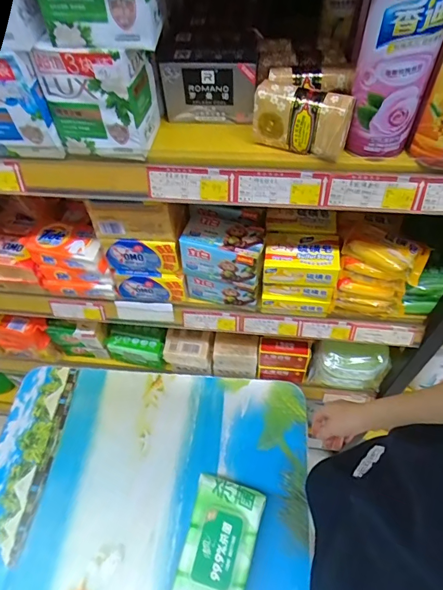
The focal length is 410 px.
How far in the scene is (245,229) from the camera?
1.810ft

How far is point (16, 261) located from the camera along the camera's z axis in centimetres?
62.4

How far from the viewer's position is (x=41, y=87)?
0.38 m

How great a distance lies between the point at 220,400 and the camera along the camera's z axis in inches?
32.29

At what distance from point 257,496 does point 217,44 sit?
63.8 cm

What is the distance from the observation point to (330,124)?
37.4 cm

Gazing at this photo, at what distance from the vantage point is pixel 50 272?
62.8 centimetres

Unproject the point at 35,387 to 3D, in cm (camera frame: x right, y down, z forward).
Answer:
(-39.0, 19.3, 85.3)

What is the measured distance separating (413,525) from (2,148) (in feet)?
1.60

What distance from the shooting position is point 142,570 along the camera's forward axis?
67.6 cm

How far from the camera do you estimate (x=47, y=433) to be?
80.0cm

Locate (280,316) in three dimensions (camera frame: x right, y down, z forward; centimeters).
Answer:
(9.2, 3.3, 63.4)

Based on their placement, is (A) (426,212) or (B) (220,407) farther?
(B) (220,407)

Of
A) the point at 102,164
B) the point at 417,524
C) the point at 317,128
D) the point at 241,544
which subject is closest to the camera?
the point at 417,524

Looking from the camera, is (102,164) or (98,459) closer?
(102,164)

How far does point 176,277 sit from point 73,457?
1.412 ft

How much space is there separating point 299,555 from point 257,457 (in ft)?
0.55

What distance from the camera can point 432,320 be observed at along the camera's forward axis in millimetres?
598

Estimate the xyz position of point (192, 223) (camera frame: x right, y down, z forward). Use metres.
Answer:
(-0.040, -0.098, 0.558)

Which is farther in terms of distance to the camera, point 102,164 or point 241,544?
point 241,544

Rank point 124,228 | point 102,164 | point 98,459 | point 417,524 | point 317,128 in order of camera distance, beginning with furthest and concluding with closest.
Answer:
point 98,459 → point 124,228 → point 102,164 → point 317,128 → point 417,524

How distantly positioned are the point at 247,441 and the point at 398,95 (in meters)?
0.62

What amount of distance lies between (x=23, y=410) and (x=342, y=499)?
684mm
